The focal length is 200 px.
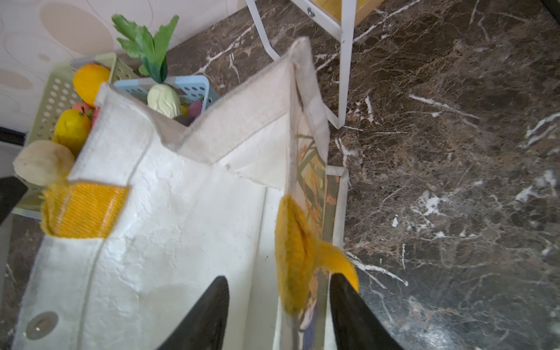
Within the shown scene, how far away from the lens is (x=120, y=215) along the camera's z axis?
15.2 cm

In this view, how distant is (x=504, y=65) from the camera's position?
25.2 cm

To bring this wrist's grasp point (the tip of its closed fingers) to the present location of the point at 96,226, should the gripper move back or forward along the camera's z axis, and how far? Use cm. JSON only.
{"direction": "forward", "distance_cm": 4.5}

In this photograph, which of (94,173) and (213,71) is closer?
(94,173)

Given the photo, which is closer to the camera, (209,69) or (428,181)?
(428,181)

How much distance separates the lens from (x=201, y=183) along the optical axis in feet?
0.66

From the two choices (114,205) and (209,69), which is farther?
(209,69)

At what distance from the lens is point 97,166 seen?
0.13 meters

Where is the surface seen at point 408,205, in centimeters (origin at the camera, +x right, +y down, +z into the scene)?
(16.7, 4.0, 25.3)

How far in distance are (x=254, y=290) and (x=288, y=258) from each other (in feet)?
0.79

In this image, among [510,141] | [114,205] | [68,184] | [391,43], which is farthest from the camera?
[391,43]

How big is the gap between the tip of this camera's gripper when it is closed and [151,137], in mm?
133

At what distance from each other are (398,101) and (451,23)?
0.422 feet

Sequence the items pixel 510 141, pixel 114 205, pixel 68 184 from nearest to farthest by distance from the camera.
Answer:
pixel 68 184 → pixel 114 205 → pixel 510 141

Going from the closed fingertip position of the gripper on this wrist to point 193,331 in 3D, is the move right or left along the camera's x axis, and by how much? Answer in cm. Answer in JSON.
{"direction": "left", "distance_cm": 2.6}

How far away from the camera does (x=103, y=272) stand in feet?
0.49

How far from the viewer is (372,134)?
0.28 metres

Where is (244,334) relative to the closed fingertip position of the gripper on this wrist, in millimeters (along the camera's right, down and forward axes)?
(-46, 161, 180)

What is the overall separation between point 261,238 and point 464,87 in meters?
0.34

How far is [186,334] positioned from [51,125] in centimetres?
61.6

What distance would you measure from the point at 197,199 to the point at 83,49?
1.653 ft

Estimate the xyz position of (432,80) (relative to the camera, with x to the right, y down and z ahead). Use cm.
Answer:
(21.4, -12.0, 27.4)

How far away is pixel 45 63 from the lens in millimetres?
443

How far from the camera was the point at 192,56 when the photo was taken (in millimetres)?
428

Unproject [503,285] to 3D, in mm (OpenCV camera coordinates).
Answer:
(243, 115, 212)

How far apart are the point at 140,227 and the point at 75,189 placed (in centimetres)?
5.3

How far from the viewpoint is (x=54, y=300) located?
0.425 feet
